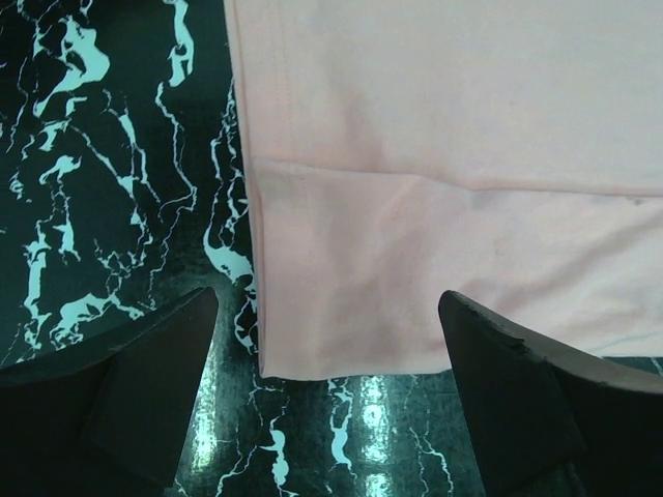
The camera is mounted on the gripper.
Prompt: Need to know the nearer one: the spot at (326, 250) or the spot at (106, 414). Tell me briefly.
Response: Looks like the spot at (106, 414).

Prompt: Depth of the spot at (206, 402) from the viewer in inches? No need to be exact. Answer in a sentence.
Response: The camera is 8 inches from the spot at (206, 402).

Prompt: Depth estimate for the spot at (396, 477), please. [inches] No need to be exact. Answer in a sentence.
Response: The spot at (396, 477) sits about 9 inches away.

